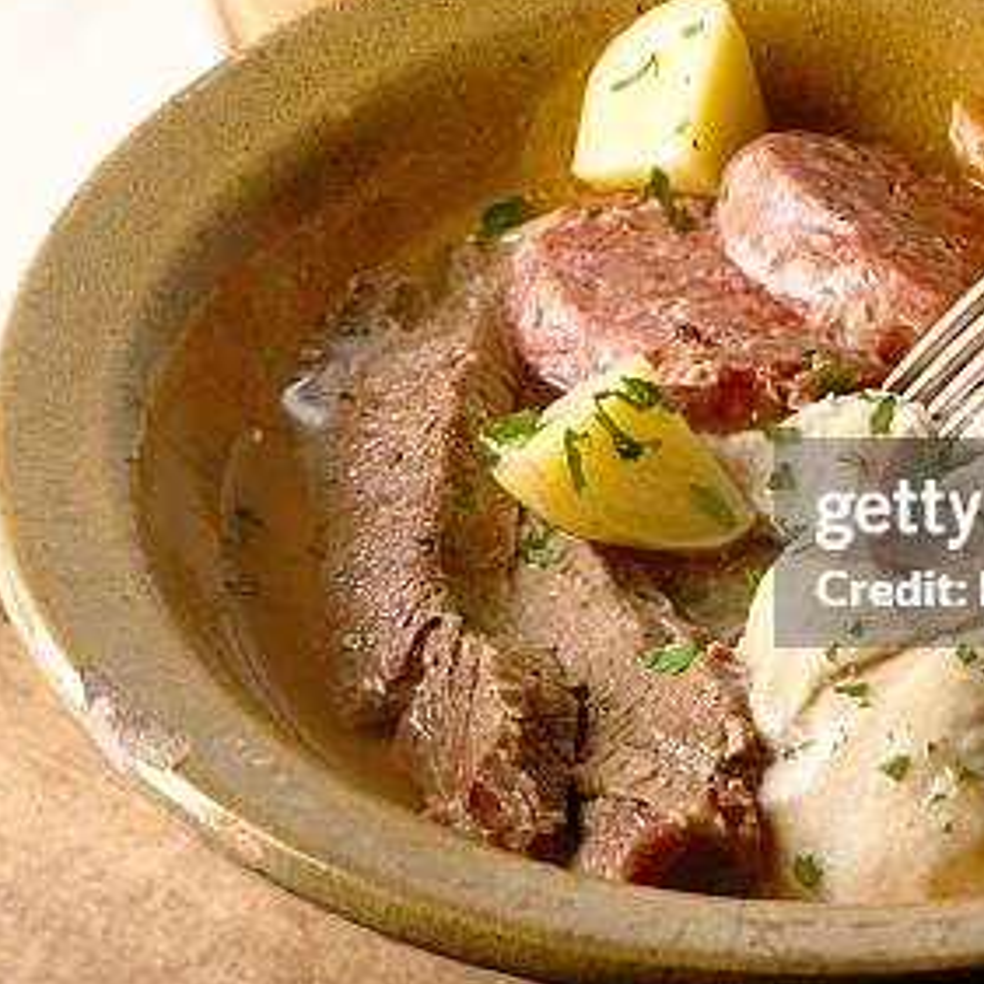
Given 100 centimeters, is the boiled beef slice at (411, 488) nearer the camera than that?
Yes
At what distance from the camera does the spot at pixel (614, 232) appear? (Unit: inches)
30.3 inches
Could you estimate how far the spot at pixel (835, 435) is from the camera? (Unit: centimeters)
72.1 centimeters
